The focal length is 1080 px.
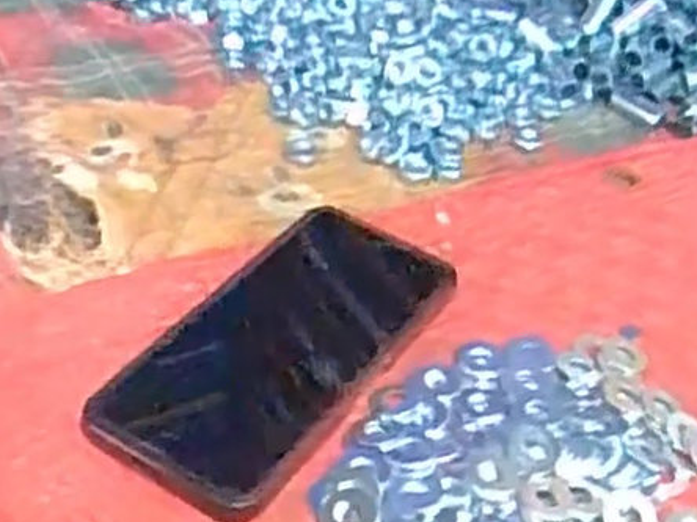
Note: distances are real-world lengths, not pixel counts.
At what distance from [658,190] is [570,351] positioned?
0.139m

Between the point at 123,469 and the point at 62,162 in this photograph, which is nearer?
the point at 123,469

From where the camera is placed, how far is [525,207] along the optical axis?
541 millimetres

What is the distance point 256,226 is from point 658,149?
23.5 centimetres

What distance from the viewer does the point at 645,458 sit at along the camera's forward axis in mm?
427

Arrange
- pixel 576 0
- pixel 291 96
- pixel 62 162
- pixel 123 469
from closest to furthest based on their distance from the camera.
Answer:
pixel 123 469 < pixel 62 162 < pixel 291 96 < pixel 576 0

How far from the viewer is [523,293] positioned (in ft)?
1.603

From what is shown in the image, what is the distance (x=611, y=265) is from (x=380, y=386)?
14.1cm

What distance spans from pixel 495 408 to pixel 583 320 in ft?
0.237

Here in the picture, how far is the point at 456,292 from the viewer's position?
48.2 cm

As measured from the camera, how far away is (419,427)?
1.402 ft

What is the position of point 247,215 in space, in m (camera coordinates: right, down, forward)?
(-0.048, -0.021, 0.521)

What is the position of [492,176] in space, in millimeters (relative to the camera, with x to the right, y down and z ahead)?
(75, -44, 568)

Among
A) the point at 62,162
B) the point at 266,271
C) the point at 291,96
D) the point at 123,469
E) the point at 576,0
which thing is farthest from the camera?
the point at 576,0

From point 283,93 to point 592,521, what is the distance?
30.4cm

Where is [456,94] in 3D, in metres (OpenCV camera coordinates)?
(0.060, -0.092, 0.608)

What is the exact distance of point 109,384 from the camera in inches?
16.39

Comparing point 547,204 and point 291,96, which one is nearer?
point 547,204

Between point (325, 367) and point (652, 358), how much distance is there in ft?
0.491

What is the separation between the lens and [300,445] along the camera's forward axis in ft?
1.341

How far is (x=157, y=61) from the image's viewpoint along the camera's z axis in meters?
0.618

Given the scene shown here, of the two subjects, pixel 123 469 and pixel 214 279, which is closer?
pixel 123 469

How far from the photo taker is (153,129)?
0.561m
